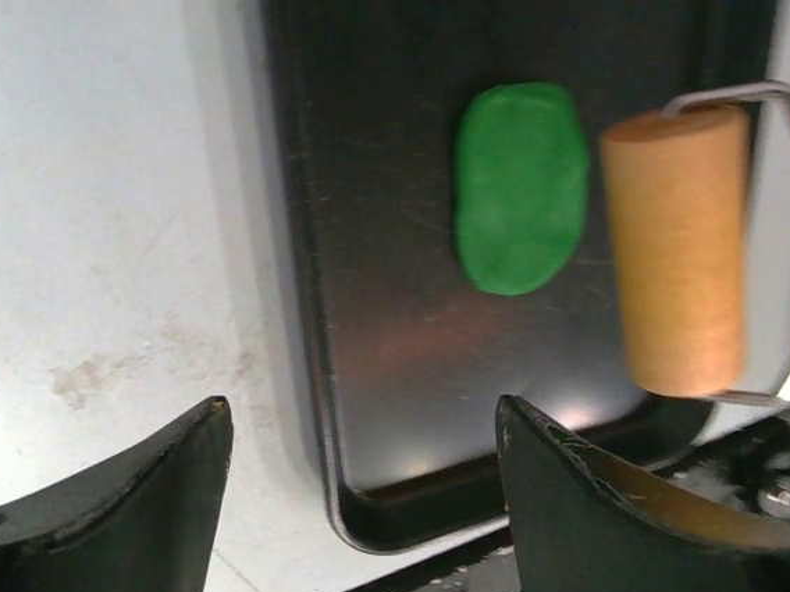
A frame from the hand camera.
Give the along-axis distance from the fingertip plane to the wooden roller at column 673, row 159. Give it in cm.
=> Looks like 7.3 cm.
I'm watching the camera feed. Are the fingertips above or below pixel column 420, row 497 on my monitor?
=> In the picture, the fingertips are above pixel column 420, row 497.
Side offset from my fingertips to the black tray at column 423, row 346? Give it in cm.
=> Estimate: 2.8 cm right.
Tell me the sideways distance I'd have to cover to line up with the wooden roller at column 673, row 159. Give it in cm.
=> 9.3 cm right or so.
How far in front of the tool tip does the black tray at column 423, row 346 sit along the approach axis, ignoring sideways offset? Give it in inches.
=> Something like 4.0 in.
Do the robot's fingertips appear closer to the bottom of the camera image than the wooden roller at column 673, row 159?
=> Yes.
